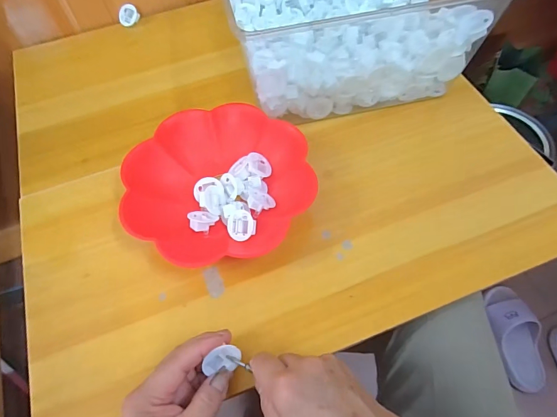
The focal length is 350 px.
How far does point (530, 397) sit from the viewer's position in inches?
28.07

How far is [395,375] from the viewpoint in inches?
14.23

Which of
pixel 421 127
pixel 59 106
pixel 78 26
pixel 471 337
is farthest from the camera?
pixel 78 26

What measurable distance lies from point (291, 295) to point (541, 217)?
0.283 metres

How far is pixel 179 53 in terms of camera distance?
55.1cm

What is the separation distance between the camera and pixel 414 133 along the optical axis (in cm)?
46.0

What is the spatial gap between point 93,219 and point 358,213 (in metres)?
0.300

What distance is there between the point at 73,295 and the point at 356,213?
0.311 metres

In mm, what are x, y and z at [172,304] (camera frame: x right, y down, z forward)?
(-106, 97, 348)

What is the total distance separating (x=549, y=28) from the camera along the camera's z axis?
1.119 meters

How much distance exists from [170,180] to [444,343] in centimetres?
33.5

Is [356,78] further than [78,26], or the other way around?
[78,26]

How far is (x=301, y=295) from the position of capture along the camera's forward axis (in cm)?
35.2

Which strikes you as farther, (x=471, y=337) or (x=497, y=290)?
(x=497, y=290)

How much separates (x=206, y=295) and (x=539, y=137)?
0.638 m

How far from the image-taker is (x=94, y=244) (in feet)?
1.278

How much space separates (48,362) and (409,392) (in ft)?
1.154

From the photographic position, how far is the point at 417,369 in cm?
34.7

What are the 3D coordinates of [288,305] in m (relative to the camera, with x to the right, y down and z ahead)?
(0.010, 0.098, 0.348)

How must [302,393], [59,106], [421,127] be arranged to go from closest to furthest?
[302,393], [421,127], [59,106]

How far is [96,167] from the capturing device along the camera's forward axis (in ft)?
1.467

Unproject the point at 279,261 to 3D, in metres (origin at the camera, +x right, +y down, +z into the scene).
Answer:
(0.001, 0.057, 0.371)

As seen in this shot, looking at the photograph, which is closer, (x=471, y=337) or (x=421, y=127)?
(x=471, y=337)
